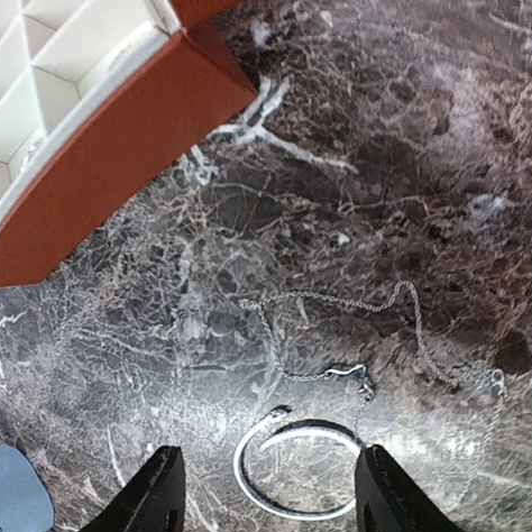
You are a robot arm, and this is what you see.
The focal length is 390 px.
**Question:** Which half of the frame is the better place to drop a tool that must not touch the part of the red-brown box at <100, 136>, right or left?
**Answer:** right

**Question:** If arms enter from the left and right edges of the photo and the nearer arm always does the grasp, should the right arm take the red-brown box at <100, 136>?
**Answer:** no

